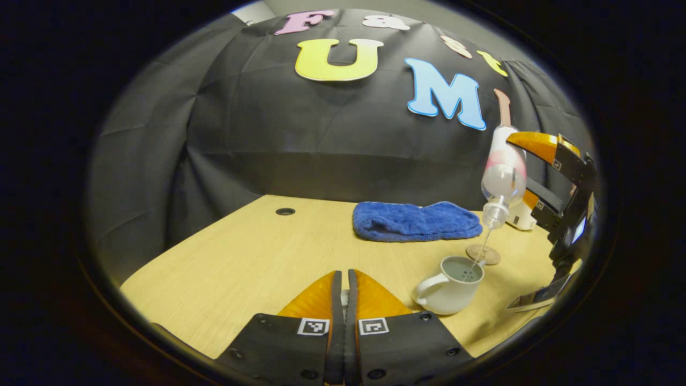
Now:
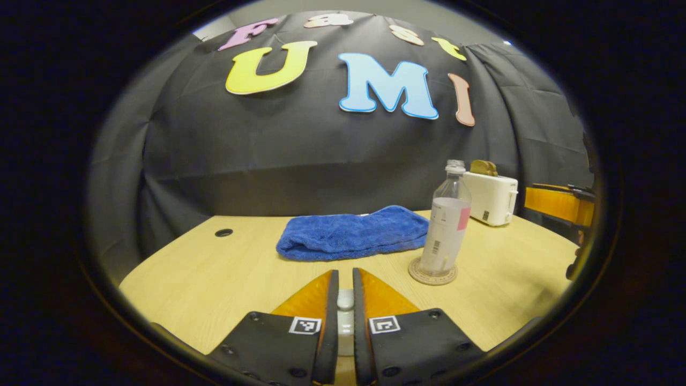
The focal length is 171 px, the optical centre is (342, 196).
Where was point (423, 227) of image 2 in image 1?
[474, 221]
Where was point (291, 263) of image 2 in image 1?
[370, 243]
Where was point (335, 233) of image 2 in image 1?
[407, 218]
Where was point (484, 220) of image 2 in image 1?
[514, 223]
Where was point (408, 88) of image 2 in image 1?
[463, 99]
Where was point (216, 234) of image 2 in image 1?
[277, 212]
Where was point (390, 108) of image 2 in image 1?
[449, 115]
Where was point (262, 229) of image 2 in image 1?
[327, 211]
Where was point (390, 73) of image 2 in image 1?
[448, 83]
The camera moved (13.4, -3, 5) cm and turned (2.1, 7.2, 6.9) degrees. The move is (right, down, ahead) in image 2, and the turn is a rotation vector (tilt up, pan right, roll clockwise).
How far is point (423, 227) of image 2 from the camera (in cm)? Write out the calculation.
Match in image 1: (474, 221)
Lens distortion: too large to triangulate
Depth by eye ~ 37.9 cm
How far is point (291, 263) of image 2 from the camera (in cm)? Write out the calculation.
Match in image 1: (370, 243)
Lens distortion: too large to triangulate
Depth by eye ~ 31.1 cm
